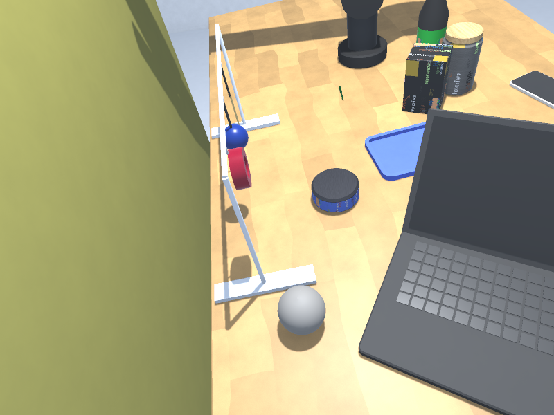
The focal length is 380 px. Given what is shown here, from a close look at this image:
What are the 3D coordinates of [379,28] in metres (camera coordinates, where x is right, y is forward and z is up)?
(0.296, 1.109, 0.518)

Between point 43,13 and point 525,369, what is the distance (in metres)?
0.84

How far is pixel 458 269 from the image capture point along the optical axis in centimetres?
55.3

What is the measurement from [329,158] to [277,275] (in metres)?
0.29

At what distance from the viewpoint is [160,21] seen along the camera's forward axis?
4.386 feet

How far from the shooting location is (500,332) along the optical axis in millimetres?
487

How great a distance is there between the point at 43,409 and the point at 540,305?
61.9cm

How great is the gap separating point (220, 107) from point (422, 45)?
48.5 cm

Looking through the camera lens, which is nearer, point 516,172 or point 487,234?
point 516,172

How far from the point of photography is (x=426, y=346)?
491mm

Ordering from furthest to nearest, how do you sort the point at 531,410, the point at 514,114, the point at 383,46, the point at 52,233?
the point at 383,46
the point at 514,114
the point at 52,233
the point at 531,410

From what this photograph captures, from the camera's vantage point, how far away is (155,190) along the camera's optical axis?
936 mm

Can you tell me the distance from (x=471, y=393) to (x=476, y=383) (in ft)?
0.04

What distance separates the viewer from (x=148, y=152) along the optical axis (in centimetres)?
94.3

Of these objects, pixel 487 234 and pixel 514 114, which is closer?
pixel 487 234

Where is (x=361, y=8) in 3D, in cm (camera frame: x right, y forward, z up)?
(19.5, 87.9, 45.7)

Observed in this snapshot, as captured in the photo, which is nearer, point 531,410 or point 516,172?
point 531,410

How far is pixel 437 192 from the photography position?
22.42 inches

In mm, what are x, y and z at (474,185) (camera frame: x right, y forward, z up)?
(280, 542, 32)

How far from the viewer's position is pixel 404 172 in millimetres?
700

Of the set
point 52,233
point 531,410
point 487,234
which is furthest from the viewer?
point 487,234

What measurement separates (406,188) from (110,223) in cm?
52.9

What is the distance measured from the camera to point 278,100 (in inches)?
37.33
